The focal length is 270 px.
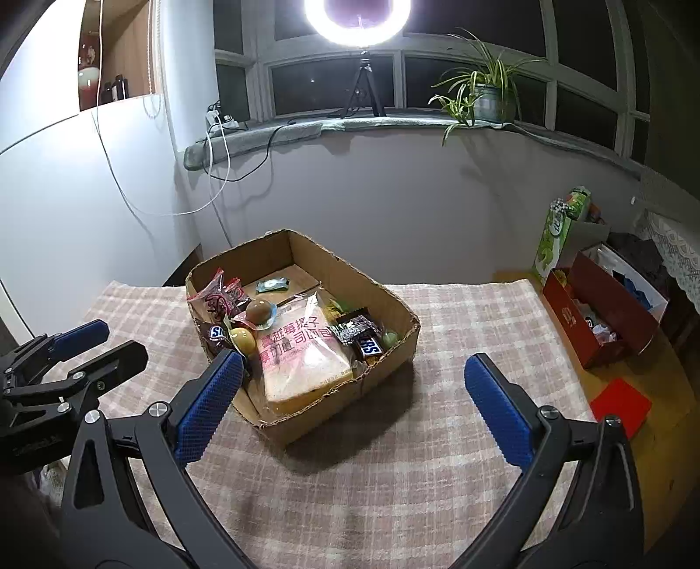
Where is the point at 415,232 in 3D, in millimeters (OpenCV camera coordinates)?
(174, -123, 721)

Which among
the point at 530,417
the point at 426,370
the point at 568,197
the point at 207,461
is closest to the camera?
the point at 530,417

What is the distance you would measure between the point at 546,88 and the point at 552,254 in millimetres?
1148

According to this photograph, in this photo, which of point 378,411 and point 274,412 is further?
point 378,411

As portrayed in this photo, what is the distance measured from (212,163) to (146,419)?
74.8 centimetres

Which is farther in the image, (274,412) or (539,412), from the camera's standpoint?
(274,412)

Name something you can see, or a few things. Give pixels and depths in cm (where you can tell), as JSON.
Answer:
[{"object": "brown egg pack", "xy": [258, 312], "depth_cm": 25.8}, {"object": "black candy", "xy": [352, 328], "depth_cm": 25.6}, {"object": "pink bread pack", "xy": [302, 346], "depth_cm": 23.1}, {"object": "green carton", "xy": [558, 232], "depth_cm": 59.6}, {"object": "red box", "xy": [600, 315]}, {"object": "checked tablecloth", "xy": [394, 482], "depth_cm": 16.6}]

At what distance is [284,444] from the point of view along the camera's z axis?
7.08 inches

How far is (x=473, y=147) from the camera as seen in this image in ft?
1.866

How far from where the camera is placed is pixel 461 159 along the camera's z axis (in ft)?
1.944

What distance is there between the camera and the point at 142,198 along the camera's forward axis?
20.50 inches

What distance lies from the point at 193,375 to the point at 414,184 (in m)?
0.624

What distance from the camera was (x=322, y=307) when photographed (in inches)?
10.79

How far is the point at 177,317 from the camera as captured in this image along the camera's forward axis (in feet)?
1.093

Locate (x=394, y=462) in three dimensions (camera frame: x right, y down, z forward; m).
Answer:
(0.035, 0.151, 0.181)

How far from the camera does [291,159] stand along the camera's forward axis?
0.632 metres

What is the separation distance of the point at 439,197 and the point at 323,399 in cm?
61.9

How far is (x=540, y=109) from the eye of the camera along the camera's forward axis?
1.015 meters
